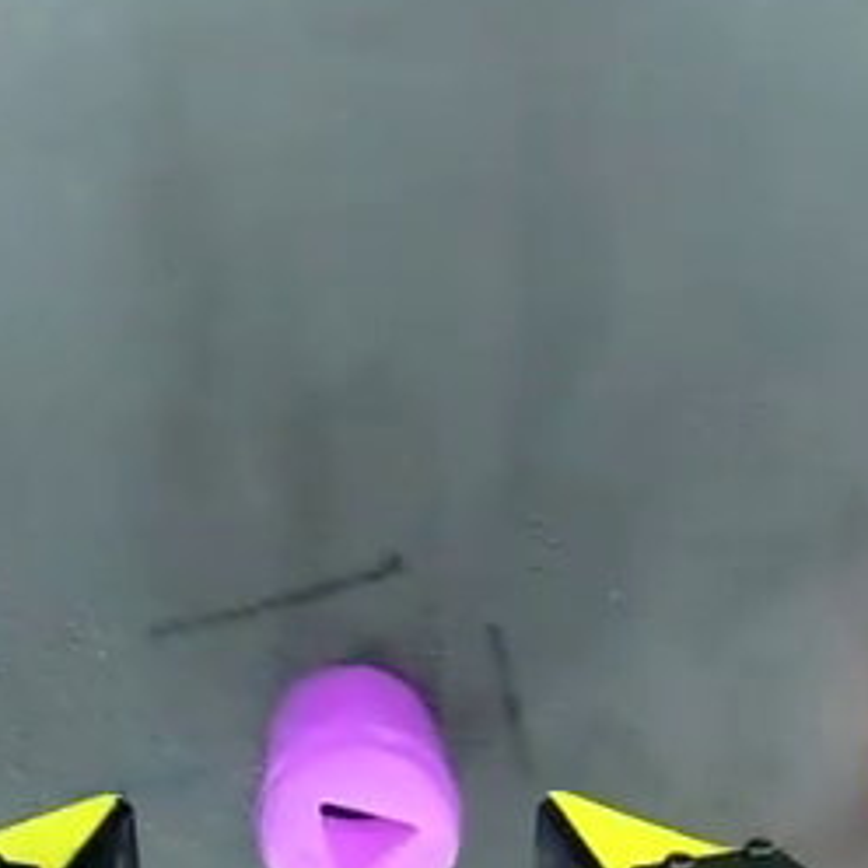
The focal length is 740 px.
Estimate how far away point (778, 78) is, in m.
0.154
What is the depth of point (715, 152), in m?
0.154
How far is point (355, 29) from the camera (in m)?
0.151
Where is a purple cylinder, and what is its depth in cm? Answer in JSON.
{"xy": [351, 789], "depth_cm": 9.7}
